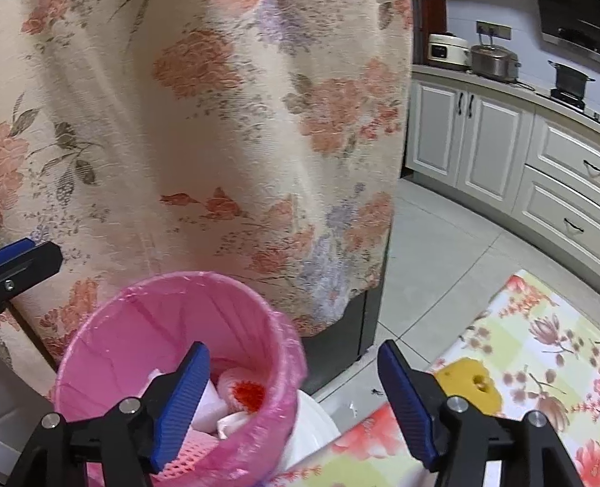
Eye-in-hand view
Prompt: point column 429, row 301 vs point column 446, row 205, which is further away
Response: Point column 446, row 205.

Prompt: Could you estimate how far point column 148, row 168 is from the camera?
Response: 274 millimeters.

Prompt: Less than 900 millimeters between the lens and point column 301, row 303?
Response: Yep.

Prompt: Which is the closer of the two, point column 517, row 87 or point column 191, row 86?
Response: Point column 191, row 86.

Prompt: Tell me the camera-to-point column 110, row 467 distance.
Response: 44 millimeters.

